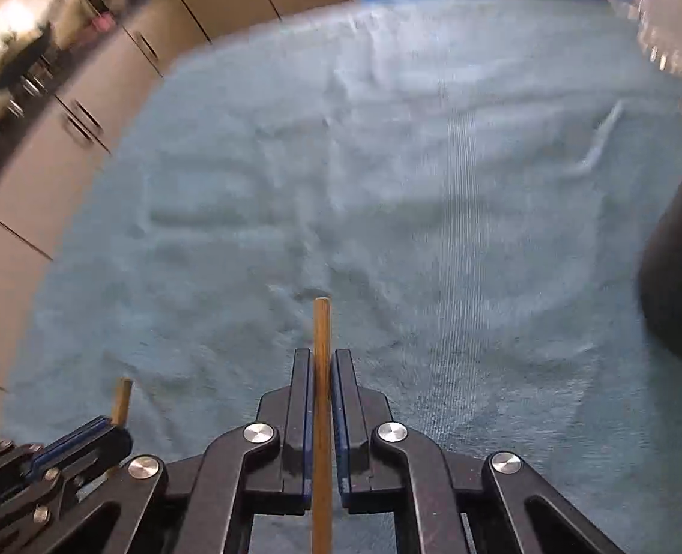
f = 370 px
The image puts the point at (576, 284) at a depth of 15.3 centimetres.
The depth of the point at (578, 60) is 21.5 centimetres.
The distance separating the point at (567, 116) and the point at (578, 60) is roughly 8.4 centimetres.
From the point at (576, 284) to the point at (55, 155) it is 113.2 centimetres.
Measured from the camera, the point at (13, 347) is 65.3 centimetres away.
